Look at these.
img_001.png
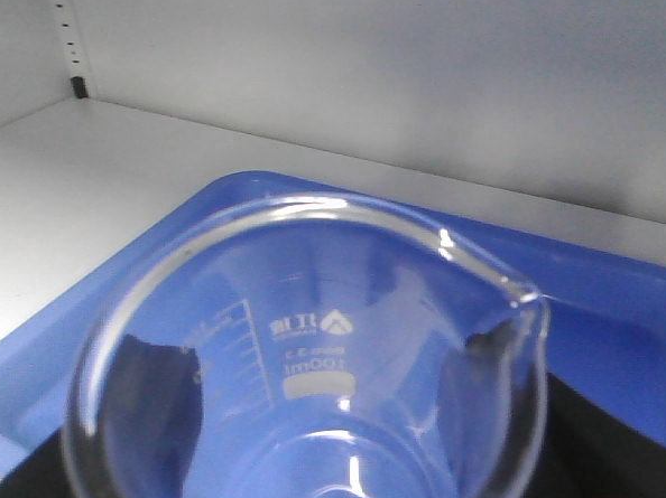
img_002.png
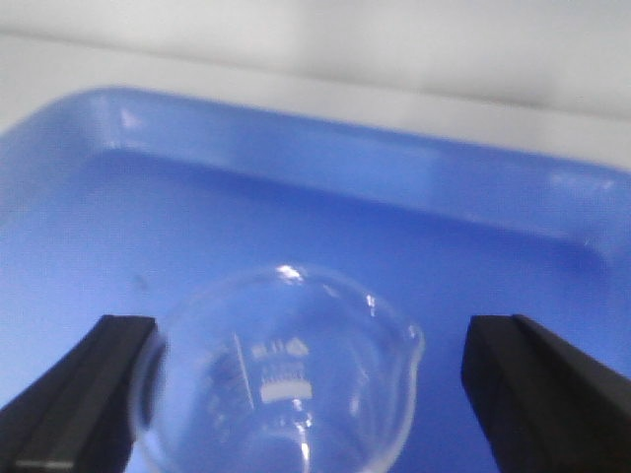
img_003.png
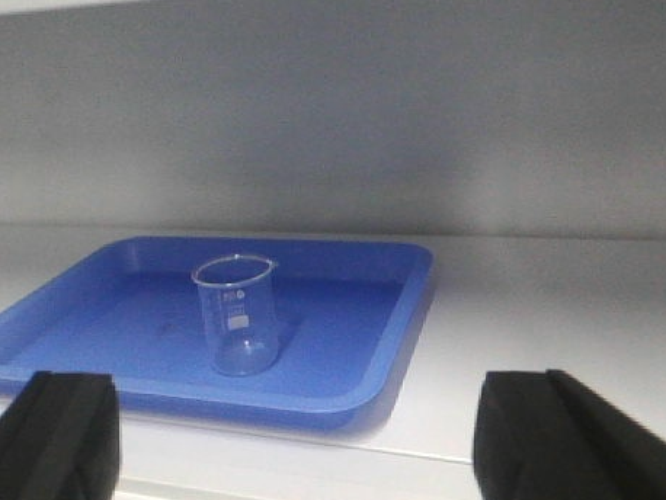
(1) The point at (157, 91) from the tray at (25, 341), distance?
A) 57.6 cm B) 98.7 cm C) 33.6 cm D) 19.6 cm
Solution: C
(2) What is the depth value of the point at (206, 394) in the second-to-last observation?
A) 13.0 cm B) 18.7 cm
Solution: B
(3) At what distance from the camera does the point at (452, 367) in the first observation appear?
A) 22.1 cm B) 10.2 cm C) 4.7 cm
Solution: B
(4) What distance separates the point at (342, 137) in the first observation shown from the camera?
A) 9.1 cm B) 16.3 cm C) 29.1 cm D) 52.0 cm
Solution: D
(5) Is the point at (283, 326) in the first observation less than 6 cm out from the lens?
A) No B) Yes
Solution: A
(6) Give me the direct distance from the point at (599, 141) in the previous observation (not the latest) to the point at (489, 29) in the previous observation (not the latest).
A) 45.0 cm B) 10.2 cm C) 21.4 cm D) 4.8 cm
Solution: B
